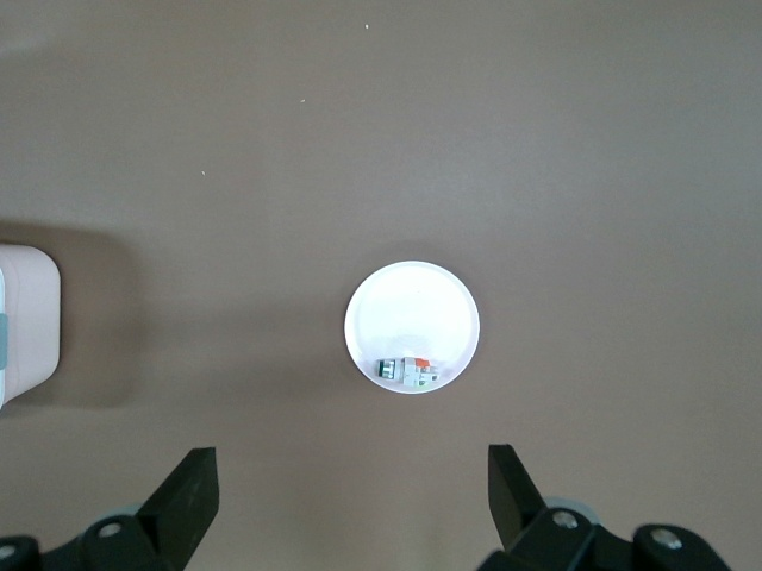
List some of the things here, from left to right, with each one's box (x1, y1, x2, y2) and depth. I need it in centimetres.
- white plastic container: [0, 245, 61, 408], 56.5 cm
- white round plate: [344, 261, 480, 394], 64.3 cm
- small electrical connector: [377, 357, 438, 388], 61.9 cm

